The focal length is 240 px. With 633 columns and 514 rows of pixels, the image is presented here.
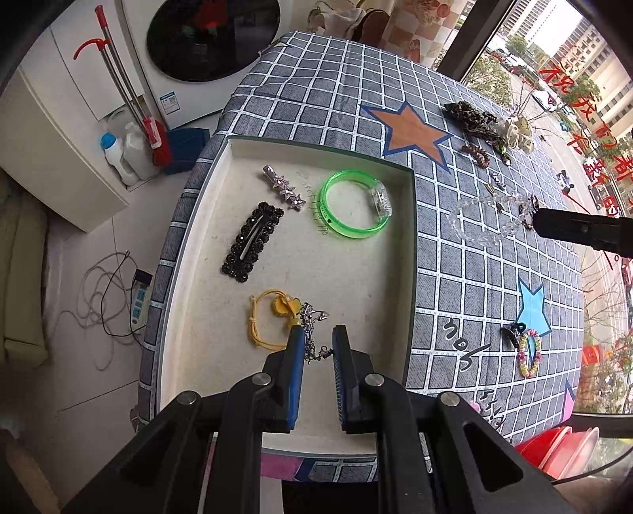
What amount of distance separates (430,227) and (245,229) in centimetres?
20.9

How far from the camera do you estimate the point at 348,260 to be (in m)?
0.239

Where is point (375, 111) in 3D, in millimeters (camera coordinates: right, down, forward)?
(86, -241, 308)

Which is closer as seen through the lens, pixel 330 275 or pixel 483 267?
pixel 330 275

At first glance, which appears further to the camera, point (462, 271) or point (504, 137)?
point (504, 137)

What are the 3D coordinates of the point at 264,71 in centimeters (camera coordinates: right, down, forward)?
(-9.2, -33.7, 30.6)

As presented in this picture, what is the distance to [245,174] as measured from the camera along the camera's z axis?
0.251 m

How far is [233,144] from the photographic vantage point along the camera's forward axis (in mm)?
236

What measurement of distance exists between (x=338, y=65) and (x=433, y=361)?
0.500 meters

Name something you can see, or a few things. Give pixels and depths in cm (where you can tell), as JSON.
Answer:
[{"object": "neon green bangle", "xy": [354, 204]}, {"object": "black beaded clip", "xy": [253, 241], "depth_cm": 22.5}, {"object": "yellow cord", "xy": [262, 322]}, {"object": "tray", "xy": [411, 253], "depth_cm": 22.3}]

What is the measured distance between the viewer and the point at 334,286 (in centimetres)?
23.1

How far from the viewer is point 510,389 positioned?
231 millimetres

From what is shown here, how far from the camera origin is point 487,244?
27.5 centimetres

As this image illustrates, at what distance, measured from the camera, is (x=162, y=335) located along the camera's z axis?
0.564 feet

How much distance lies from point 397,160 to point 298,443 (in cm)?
34.1

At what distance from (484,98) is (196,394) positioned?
76.8 cm

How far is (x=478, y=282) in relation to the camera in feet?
0.853

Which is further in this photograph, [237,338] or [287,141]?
[287,141]
